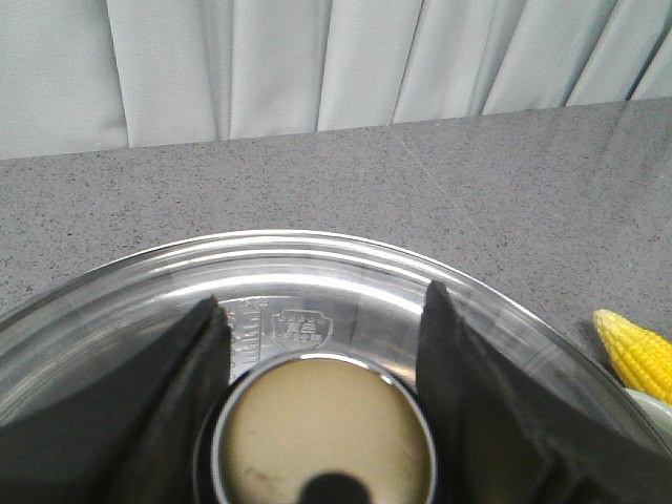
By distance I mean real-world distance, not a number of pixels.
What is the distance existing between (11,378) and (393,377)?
4.99 inches

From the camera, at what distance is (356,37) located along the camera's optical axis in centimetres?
50.1

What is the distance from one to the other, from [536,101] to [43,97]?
0.55 m

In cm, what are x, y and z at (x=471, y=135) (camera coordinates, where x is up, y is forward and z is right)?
(10.7, 59.7, 15.6)

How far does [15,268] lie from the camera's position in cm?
36.2

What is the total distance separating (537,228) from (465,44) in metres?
0.22

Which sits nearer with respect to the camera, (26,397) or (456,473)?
(456,473)

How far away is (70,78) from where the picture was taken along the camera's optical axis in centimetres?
42.7

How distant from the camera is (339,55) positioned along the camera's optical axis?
51.0 centimetres

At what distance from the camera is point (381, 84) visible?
21.74 inches

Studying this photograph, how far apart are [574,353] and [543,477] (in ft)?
0.42

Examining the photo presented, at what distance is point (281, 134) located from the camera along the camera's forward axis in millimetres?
544

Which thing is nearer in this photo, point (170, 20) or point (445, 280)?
point (445, 280)

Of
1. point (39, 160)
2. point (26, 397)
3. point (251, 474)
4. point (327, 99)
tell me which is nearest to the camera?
point (251, 474)

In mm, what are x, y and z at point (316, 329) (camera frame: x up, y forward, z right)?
(-43, 219, -9)

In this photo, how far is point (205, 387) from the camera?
0.10m

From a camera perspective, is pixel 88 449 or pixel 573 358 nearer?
pixel 88 449

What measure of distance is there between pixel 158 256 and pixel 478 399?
146 millimetres

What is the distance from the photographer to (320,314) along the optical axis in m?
0.22

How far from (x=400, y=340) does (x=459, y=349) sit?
11.1 cm

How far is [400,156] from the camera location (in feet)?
1.78

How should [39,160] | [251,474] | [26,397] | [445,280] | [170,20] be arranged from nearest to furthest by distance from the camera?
[251,474], [26,397], [445,280], [170,20], [39,160]

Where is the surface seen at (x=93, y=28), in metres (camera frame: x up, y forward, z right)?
(0.157, 0.409, -0.191)
